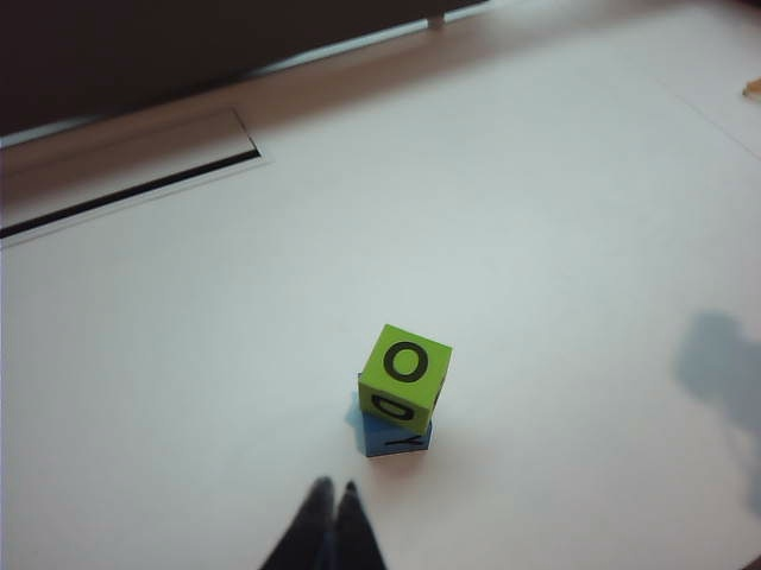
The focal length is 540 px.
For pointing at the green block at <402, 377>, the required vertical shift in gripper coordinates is down.
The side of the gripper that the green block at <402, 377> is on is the right.
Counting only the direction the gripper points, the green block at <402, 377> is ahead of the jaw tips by 22 centimeters.
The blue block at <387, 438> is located 31 centimeters from the end effector's fingertips.
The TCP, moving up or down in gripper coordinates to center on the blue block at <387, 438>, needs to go 21 centimeters down.
